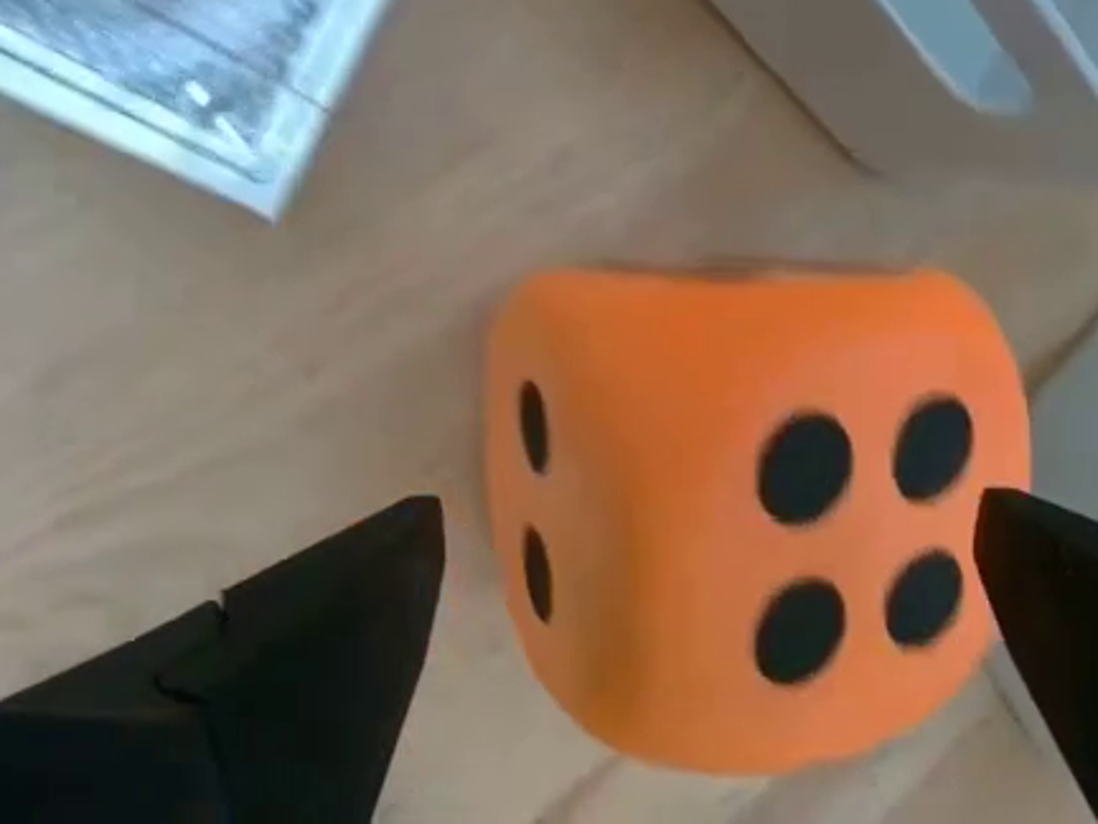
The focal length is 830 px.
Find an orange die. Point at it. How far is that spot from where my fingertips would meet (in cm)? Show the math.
Where the fingertips would meet: pixel (705, 519), depth: about 11.0 cm
Orange die: pixel (751, 504), depth: about 11.4 cm
Forward = object depth - fingertip depth = 11.4 - 11.0 = 0.4 cm
Right of the fingertips: about 0.7 cm
Down from the fingertips: about -0.1 cm
Distance = sqrt(forward^2 + right^2 + down^2) = sqrt(0.4^2 + 0.7^2 + (-0.1)^2) = 0.8 cm
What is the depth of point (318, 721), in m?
0.07
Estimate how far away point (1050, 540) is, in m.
0.09
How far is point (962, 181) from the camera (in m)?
0.23
